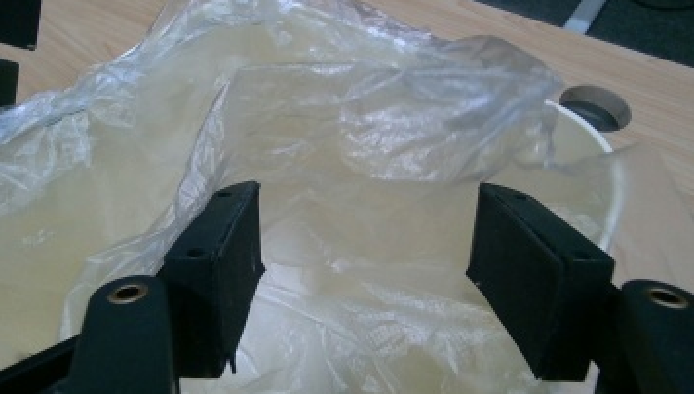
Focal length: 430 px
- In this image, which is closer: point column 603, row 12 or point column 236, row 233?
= point column 236, row 233
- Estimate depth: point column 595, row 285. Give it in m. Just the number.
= 0.070
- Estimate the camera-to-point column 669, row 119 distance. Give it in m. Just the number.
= 0.318
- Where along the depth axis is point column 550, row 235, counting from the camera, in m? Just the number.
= 0.077
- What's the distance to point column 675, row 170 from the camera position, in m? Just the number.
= 0.292
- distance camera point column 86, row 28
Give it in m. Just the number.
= 0.394
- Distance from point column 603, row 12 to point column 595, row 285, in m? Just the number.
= 1.768
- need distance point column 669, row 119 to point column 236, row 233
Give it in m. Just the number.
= 0.358
